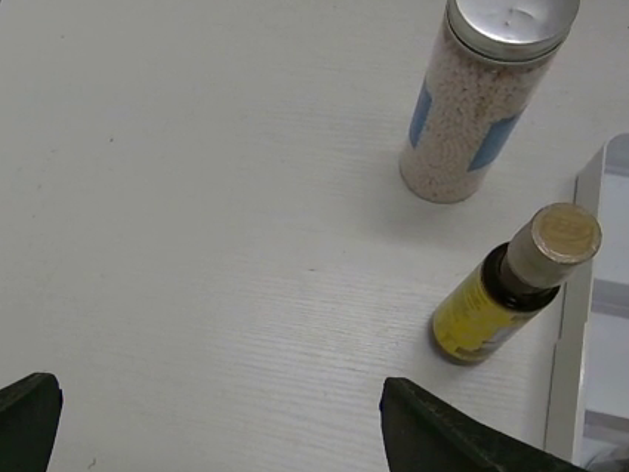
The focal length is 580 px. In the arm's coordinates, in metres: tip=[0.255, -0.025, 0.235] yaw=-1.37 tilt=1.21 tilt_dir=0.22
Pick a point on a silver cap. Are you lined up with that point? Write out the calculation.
Silver cap: pixel (514, 8)
Where the gripper would land if it went straight down: (248, 465)
Error right in the image ~ 0.130 m
Error up in the image ~ 0.195 m
Image right, in the arm's axes = (cos(yaw), sin(yaw)) = (cos(-1.37), sin(-1.37)) = (0.199, -0.980)
Image up, in the arm's axes = (-sin(yaw), cos(yaw)) = (0.980, 0.199)
Move = error right * image right + error up * image up = 0.130 * (0.199, -0.980) + 0.195 * (0.980, 0.199) = (0.217, -0.089) m
Target = tip + move = (0.255, -0.025) + (0.217, -0.089) = (0.472, -0.114) m
Distance to move = sqrt(0.217**2 + (-0.089)**2) = 0.235 m
Lined up (within 0.02 m)? 0.235 >= 0.02, so no
